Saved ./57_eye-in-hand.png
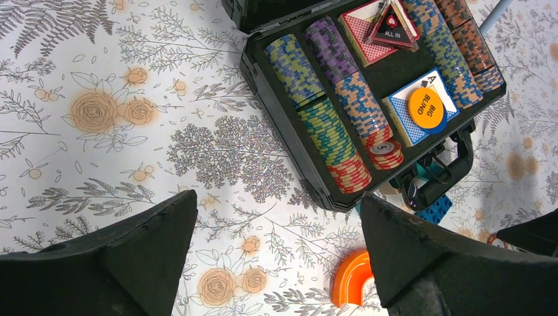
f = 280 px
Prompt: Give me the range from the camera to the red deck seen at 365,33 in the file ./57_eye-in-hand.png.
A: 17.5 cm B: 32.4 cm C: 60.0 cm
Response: B

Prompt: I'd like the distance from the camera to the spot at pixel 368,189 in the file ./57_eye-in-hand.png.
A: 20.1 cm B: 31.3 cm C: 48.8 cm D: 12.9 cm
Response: B

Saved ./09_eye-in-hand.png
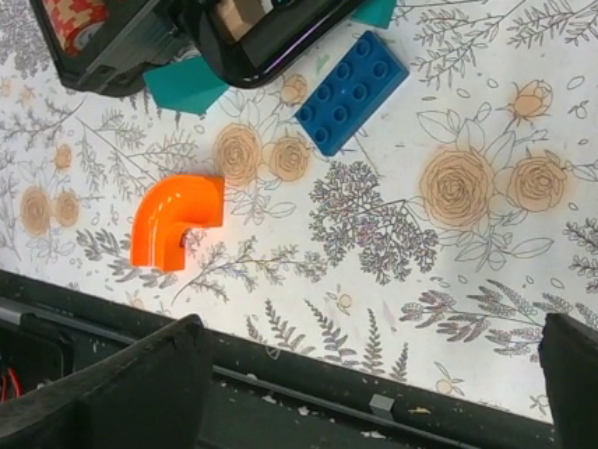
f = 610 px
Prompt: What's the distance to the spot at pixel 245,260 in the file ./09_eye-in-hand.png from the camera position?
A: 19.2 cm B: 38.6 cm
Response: B

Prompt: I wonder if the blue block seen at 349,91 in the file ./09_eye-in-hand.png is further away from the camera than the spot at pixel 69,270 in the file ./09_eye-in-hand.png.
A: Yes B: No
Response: B

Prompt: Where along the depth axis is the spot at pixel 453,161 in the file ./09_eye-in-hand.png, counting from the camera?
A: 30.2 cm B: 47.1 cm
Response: A

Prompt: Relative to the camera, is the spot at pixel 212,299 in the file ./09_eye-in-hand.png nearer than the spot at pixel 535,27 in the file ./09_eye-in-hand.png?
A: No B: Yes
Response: A

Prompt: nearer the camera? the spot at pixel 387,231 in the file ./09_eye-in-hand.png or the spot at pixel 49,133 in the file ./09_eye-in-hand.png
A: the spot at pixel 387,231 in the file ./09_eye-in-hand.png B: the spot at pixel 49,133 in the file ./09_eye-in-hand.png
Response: A

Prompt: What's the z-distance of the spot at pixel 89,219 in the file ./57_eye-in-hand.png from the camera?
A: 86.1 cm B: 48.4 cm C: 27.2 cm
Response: C

